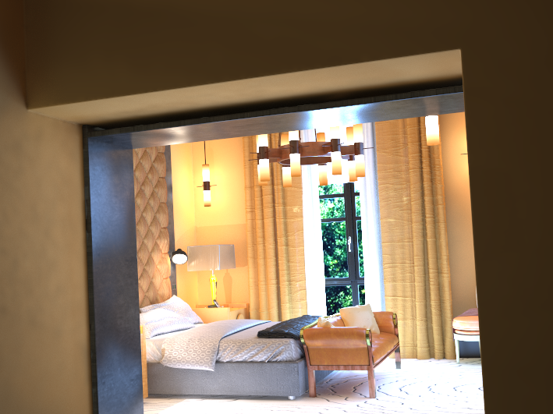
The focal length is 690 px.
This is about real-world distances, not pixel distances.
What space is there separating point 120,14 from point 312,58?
118 centimetres

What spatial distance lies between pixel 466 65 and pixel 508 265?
0.96 m

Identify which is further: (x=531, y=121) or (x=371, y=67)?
(x=371, y=67)

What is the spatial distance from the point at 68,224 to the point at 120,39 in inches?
48.9

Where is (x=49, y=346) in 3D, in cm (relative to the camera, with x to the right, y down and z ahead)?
(-136, 84, 412)

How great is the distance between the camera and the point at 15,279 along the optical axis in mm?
3879

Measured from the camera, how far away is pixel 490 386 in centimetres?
319

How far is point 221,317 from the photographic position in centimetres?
805

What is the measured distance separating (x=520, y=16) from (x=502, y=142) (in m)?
0.59

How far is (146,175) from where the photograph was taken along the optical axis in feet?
25.4

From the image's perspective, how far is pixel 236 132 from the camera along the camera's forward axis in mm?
4712

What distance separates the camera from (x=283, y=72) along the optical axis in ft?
11.8

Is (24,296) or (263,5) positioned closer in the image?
(263,5)

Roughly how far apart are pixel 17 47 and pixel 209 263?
4.44 meters

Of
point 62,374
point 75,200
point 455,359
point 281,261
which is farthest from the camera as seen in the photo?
point 281,261

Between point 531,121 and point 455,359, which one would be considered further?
point 455,359

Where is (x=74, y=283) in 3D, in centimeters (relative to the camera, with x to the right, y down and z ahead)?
(-129, 49, 440)

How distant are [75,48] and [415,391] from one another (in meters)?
4.04

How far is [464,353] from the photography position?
7818mm

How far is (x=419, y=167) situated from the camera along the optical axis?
789cm

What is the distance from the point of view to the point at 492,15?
10.7 feet

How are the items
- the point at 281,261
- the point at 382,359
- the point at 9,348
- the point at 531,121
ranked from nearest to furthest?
the point at 531,121 → the point at 9,348 → the point at 382,359 → the point at 281,261

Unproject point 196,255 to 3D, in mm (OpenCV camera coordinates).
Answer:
(-955, 576, 8206)
